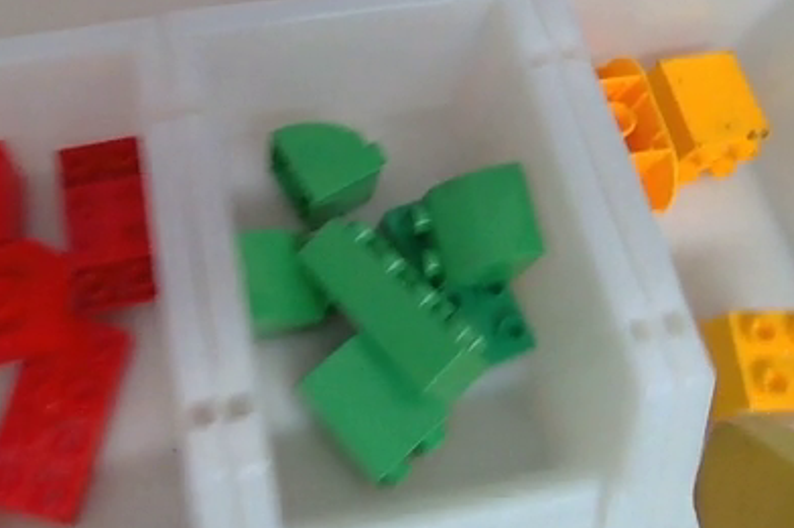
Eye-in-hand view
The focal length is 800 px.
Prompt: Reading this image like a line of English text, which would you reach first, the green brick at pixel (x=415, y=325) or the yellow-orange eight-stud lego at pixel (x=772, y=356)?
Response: the green brick

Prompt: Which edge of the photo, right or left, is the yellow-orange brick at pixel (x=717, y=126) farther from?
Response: left

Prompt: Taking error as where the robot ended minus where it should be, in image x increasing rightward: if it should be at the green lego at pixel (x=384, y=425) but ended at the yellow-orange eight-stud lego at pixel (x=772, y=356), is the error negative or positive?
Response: positive

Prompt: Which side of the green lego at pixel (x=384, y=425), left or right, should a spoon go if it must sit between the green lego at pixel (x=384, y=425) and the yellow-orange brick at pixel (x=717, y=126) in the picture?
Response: right

